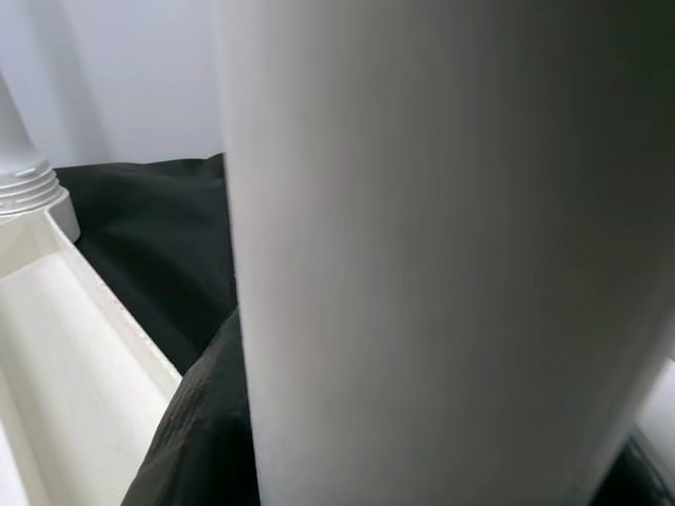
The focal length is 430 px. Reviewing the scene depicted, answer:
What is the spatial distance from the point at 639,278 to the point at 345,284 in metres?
0.039

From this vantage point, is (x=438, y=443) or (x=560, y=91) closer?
(x=560, y=91)

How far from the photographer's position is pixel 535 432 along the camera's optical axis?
0.065 metres

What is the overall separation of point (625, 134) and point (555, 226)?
0.012m

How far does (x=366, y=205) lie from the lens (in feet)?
0.169

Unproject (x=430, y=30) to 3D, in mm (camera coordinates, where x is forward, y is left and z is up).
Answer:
(45, -10, 23)

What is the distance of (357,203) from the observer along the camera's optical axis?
0.052 metres

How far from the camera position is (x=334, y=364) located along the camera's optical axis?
0.061 m

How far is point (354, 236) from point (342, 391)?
0.024 meters

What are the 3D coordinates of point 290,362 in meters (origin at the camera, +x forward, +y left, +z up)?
(0.063, 0.007, -0.017)

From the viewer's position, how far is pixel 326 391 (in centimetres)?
6.3

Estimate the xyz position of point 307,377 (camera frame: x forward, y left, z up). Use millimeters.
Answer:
(63, 4, -20)

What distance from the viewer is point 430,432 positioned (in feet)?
0.213

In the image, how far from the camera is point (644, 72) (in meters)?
0.044

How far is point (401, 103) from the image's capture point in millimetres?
47

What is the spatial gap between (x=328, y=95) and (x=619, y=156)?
0.111 feet

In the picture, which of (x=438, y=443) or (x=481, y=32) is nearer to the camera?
(x=481, y=32)

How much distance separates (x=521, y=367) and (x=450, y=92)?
0.039m

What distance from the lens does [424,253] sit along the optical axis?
5.3 centimetres
